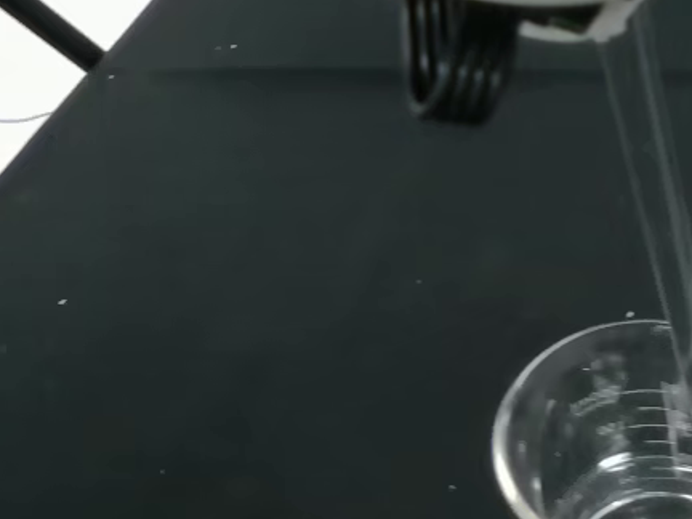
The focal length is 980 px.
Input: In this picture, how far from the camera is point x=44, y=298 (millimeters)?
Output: 483 millimetres
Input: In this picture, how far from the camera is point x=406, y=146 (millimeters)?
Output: 475 millimetres
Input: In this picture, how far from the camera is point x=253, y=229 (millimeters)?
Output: 468 millimetres
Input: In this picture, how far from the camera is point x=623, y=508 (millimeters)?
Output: 292 millimetres
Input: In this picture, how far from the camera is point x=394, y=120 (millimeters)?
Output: 491 millimetres
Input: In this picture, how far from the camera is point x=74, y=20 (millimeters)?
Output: 2318 millimetres
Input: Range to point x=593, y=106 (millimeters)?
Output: 450 millimetres
